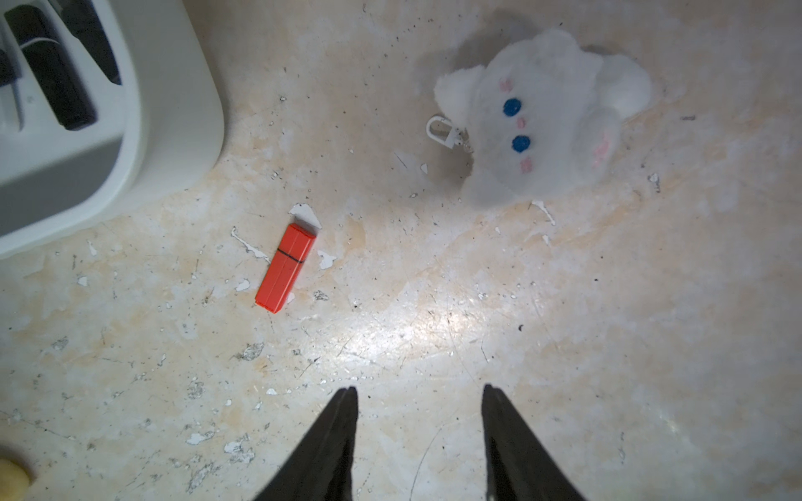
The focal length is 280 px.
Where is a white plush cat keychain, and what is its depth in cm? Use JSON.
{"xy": [541, 125], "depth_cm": 11.9}
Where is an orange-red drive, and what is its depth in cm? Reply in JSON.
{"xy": [286, 269], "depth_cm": 17.3}
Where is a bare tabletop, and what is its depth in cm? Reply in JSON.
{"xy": [433, 304], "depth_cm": 18.2}
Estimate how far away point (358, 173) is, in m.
0.166
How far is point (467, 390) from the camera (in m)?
0.195
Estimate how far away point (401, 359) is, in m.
0.192
